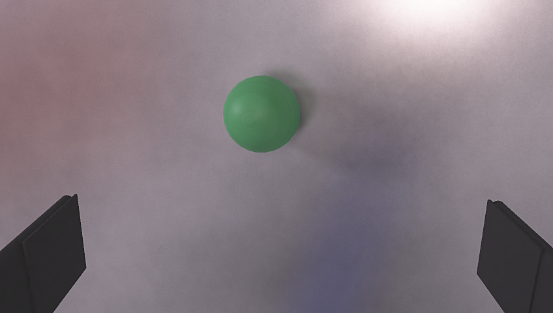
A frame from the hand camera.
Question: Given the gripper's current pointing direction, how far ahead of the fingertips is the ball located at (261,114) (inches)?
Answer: 4.6

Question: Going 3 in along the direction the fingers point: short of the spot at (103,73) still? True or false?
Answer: True.

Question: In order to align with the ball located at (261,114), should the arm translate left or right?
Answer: left

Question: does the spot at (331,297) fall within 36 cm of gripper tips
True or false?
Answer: True.

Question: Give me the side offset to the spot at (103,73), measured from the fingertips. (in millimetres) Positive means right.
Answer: -108

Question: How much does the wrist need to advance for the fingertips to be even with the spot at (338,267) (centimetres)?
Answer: 14.2

